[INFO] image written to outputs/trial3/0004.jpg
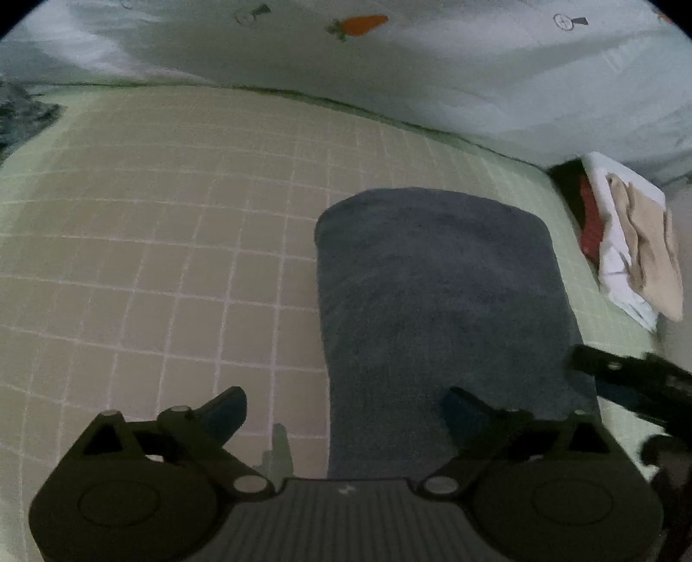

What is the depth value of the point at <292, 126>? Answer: Its depth is about 34.7 cm.
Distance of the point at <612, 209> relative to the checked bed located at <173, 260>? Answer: Just about 64.5 cm.
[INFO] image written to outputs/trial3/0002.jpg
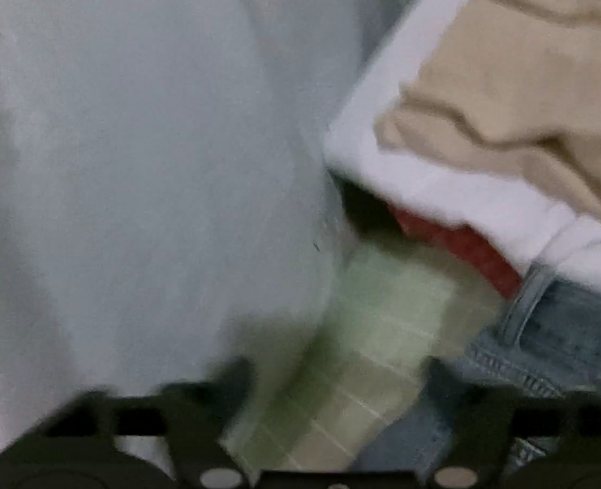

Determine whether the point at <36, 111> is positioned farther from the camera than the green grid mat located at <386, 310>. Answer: Nope.
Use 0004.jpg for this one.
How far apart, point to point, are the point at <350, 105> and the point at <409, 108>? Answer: 8.3 cm or so.
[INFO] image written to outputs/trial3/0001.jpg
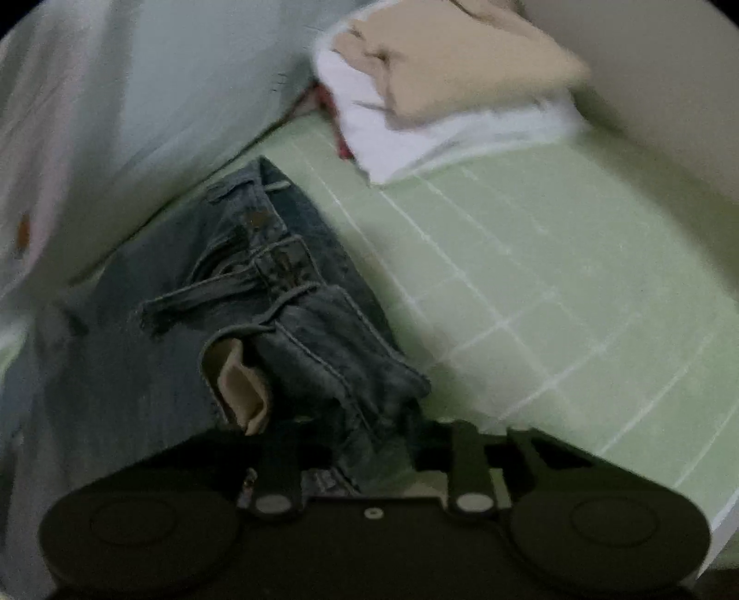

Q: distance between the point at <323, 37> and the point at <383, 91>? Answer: I get 21.4 cm.
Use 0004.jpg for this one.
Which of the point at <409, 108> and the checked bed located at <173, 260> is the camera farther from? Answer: Looks like the point at <409, 108>.
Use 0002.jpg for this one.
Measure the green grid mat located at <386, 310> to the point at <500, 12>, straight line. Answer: It comes to 28.1 cm.
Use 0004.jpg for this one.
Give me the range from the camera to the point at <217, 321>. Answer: It's roughly 21.3 cm from the lens.
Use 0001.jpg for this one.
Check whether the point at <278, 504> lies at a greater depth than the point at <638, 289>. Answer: Nope.
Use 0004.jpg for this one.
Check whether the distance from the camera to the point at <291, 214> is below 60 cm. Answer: Yep.
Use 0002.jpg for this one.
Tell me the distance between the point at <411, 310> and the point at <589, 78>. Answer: ~23.4 cm
